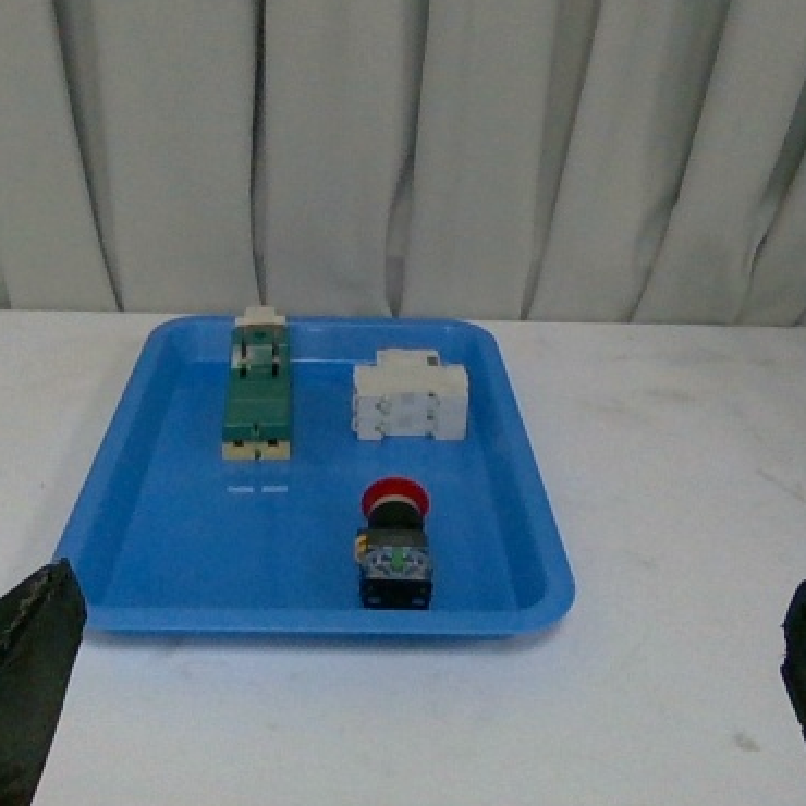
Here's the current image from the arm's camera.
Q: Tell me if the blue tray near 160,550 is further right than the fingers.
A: no
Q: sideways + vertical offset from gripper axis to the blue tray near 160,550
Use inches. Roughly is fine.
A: left: 4 inches, down: 10 inches
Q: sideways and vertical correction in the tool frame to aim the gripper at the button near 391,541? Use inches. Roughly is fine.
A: right: 1 inch, down: 9 inches
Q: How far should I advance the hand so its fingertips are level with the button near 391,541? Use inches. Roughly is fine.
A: about 11 inches
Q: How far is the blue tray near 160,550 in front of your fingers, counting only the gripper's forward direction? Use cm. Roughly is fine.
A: about 31 centimeters
